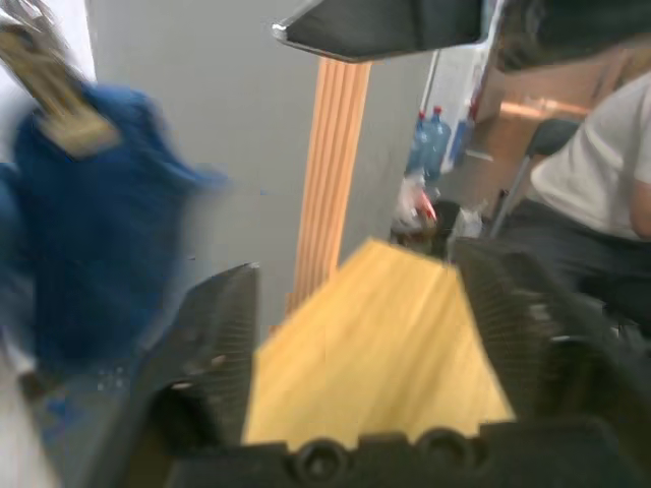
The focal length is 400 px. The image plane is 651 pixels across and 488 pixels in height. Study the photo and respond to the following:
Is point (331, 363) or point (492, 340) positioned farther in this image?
point (331, 363)

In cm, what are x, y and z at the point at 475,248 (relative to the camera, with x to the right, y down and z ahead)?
(3.6, 0.1, 9.7)

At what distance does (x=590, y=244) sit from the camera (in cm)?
92.7

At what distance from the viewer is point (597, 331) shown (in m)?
0.067

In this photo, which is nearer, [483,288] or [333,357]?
[483,288]

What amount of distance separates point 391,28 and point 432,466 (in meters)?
0.132

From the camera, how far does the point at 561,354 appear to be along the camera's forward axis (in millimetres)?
67

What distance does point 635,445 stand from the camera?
64mm

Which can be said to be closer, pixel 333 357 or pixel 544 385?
pixel 544 385

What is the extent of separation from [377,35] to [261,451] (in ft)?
0.429

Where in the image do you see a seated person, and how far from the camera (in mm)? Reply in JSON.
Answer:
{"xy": [589, 202], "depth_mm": 921}

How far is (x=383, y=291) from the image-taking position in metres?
0.417

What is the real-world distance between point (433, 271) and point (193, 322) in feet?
1.299

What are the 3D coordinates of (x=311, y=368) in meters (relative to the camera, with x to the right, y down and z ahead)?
(-0.013, 0.104, 0.332)

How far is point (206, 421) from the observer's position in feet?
0.237

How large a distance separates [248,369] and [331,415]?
0.236 meters

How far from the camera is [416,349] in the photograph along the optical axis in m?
0.353

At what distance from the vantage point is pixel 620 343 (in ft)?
0.218

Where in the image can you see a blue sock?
[97, 245]
